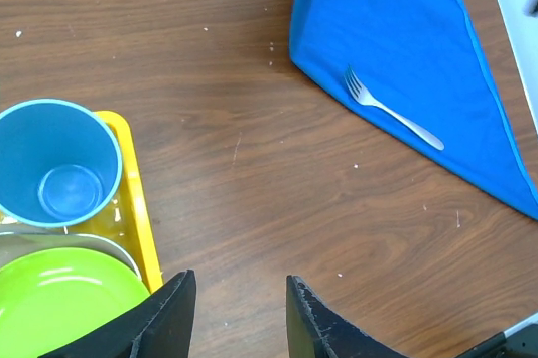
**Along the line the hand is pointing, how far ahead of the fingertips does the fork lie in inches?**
Roughly 15.0 inches.

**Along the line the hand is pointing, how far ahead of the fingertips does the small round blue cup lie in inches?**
Roughly 7.5 inches.

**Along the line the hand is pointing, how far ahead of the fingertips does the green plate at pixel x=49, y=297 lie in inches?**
Roughly 3.2 inches.

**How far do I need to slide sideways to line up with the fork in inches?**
Roughly 5.3 inches right for the fork.

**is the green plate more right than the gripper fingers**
no

